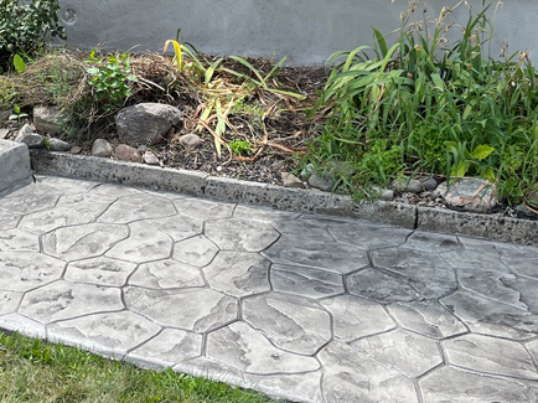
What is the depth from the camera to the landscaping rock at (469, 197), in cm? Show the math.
Opposite edges: (433, 191), (498, 199)
Physical size across the line of sight ≈ 35.0 cm
Size in pixels = √((498 − 433)² + (199 − 191)²) = 65 px
Focal length ≈ 820 px
Distance = focal length × physical size / size in pixels = 820 × 35.0 / 65 = 441.5 cm
